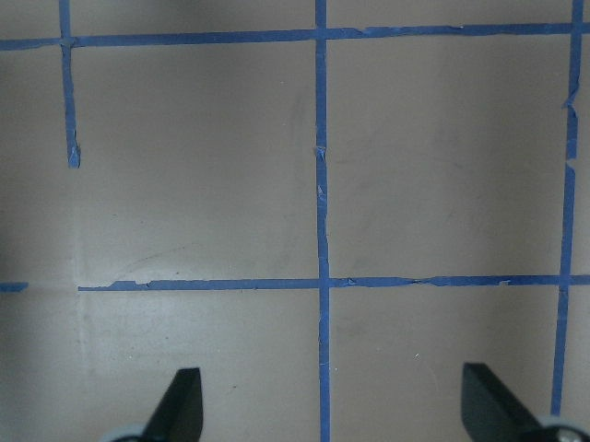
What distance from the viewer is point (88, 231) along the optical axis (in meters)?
0.424

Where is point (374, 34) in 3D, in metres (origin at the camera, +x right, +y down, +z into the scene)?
(0.069, -0.171, 0.396)

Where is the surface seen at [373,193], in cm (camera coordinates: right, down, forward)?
(7.1, -2.4, 41.4)

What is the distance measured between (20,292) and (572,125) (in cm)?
56.9

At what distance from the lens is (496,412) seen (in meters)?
0.119

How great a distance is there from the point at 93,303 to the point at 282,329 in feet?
0.637

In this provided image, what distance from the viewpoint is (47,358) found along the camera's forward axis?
44.1 cm

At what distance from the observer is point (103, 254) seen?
42.7 centimetres

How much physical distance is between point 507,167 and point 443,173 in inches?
2.39

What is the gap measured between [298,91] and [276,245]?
0.150 m

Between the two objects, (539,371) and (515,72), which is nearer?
(515,72)

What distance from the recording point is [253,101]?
1.330ft

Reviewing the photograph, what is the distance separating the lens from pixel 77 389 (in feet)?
1.459

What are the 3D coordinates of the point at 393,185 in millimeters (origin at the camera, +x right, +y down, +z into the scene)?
(90, -32, 412)

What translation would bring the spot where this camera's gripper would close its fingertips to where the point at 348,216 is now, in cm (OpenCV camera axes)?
(3.7, -6.1, 25.8)

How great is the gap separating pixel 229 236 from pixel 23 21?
0.922 feet

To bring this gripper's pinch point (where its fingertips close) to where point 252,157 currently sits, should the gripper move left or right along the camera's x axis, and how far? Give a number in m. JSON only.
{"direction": "left", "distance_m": 0.058}

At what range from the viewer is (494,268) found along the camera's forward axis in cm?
42.0

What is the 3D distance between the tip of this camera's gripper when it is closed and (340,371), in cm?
29.5

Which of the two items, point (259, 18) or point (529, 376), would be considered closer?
point (259, 18)

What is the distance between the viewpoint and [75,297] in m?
0.433

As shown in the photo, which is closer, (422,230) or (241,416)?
(422,230)

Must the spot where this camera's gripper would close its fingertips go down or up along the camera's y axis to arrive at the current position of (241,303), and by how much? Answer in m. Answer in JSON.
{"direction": "down", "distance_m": 0.026}

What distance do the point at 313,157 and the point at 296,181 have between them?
2.9 centimetres

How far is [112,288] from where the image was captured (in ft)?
1.412
